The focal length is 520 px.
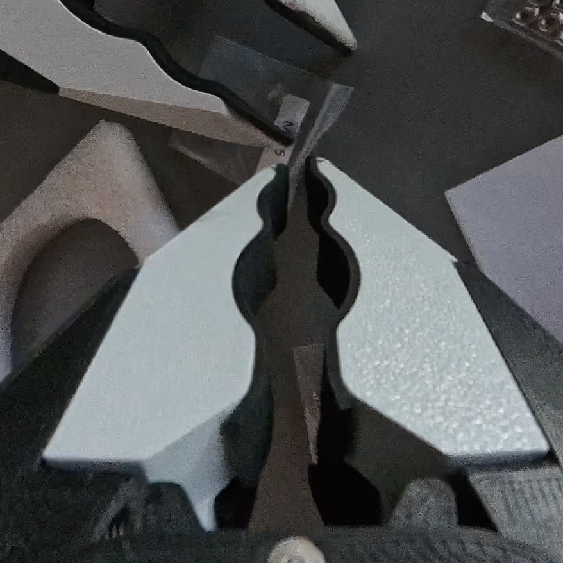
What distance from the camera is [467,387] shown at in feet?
0.244

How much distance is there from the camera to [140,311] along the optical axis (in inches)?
3.48

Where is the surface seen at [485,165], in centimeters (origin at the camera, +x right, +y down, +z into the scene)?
(5.2, -3.0, 12.7)

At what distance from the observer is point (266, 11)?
15.8 centimetres

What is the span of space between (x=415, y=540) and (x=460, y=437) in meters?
0.017

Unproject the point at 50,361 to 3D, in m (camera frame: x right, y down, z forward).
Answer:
(-0.034, 0.011, 0.081)

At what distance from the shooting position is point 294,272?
157mm

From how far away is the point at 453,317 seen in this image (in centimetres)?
8.5

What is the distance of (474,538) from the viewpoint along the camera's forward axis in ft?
0.184

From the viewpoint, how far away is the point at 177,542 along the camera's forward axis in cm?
5.7

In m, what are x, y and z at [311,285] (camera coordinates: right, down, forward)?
(0.009, 0.000, 0.154)

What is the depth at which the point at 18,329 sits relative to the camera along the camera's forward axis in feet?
0.738

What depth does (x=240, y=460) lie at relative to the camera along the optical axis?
3.16 inches
